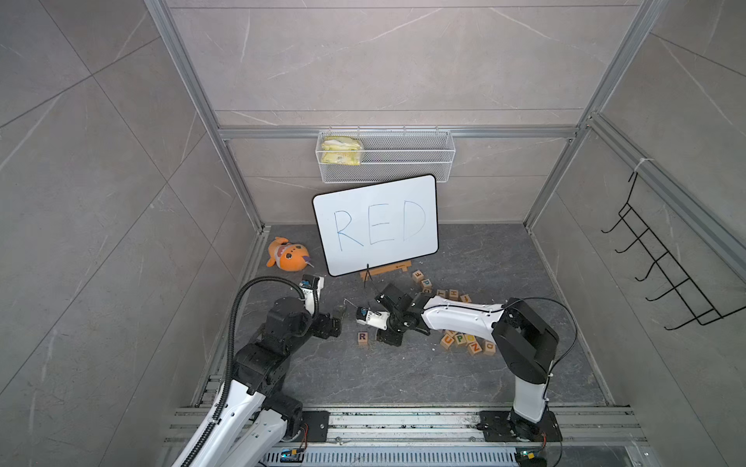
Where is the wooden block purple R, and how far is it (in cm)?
(363, 337), 88.2 cm
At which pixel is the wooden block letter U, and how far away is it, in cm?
(447, 341), 87.5 cm
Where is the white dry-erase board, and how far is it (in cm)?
(366, 227), 95.3 cm
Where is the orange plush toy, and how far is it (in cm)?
(291, 257), 101.5 cm
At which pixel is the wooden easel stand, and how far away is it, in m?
(404, 266), 1.038 m
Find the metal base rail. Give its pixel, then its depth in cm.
(324, 431), 74.5 cm
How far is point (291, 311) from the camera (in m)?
0.53
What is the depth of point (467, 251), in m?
1.15
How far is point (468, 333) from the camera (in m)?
0.57
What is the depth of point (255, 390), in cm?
46.9
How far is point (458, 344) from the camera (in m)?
0.88
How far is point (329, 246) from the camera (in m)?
0.95
